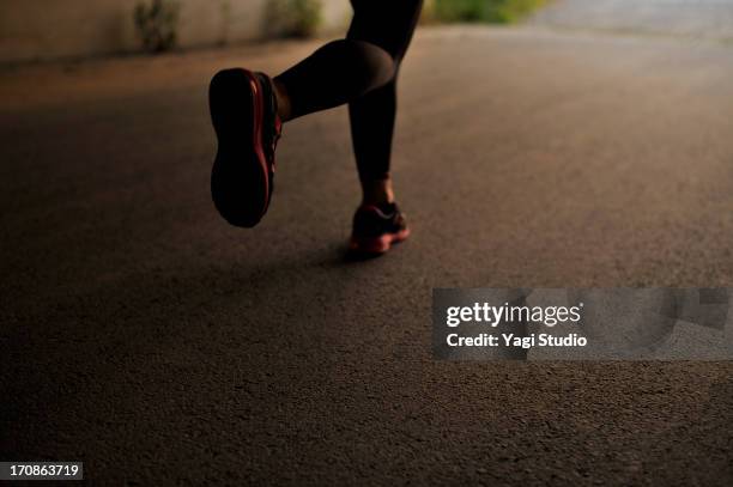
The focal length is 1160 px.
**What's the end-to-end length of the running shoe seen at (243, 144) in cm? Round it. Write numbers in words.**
twenty-six centimetres

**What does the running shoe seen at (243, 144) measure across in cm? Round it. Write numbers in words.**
nine centimetres

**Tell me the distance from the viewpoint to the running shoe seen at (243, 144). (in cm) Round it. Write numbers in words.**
one hundred ninety-two centimetres

